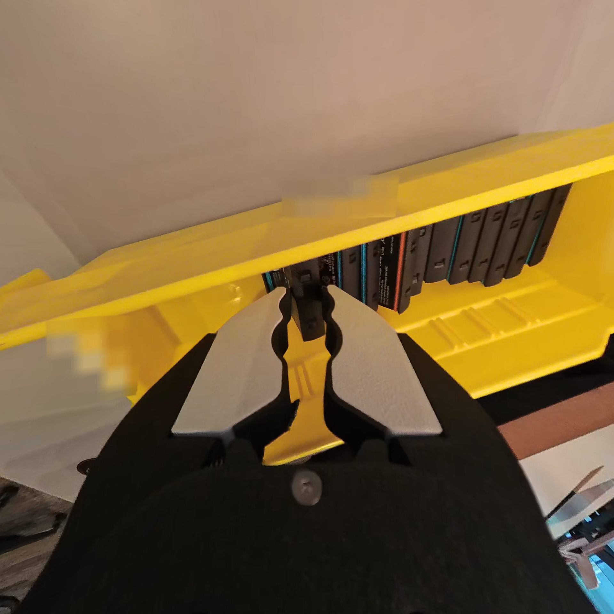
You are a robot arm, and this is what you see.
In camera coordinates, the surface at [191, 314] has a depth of 183 millimetres.
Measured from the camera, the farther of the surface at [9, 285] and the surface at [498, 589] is the surface at [9, 285].
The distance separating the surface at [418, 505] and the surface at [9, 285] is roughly 159 millimetres.
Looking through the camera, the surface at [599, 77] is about 155 millimetres away.
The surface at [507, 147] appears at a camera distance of 131 millimetres.
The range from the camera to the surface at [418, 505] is 47 millimetres.
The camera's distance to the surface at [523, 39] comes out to 137 millimetres.
